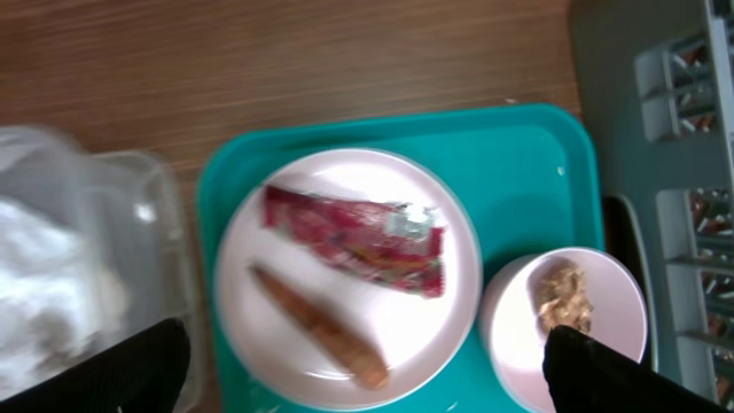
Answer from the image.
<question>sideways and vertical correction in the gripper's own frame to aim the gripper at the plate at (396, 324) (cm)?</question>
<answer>right: 2.1 cm, down: 13.5 cm</answer>
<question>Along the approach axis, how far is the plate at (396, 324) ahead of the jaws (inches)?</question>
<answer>5.8 in</answer>
